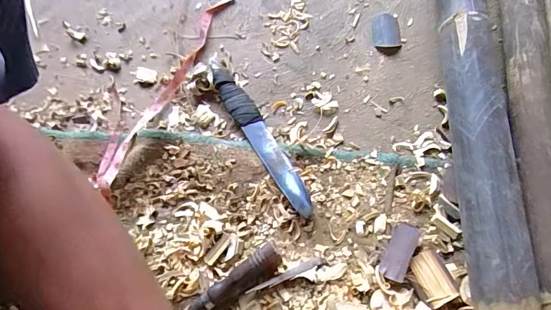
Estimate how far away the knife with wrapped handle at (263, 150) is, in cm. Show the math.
Endpoints: (212, 65), (313, 214)
Physical size ≈ 25.4 cm
Apparent size = √((313 - 212)² + (214 - 65)²) = 180 px
Focal length ≈ 380 px
Depth = focal length × physical size / apparent size = 380 × 25.4 / 180 = 53.6 cm
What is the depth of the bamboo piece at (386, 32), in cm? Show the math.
Endpoints: (386, 13), (386, 52)
Physical size ≈ 6.2 cm
Apparent size = 52 - 13 = 39 px
Depth = focal length × physical size / apparent size = 380 × 6.2 / 39 = 60.4 cm
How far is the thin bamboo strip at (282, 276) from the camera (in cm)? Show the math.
Endpoints: (249, 291), (325, 259)
Physical size ≈ 10.4 cm
Apparent size = √((325 - 249)² + (291 - 259)²) = 82 px
Depth = focal length × physical size / apparent size = 380 × 10.4 / 82 = 48.2 cm
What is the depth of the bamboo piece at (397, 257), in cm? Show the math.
Endpoints: (410, 225), (387, 281)
Physical size ≈ 7.6 cm
Apparent size = √((410 - 387)² + (281 - 225)²) = 61 px
Depth = focal length × physical size / apparent size = 380 × 7.6 / 61 = 47.3 cm
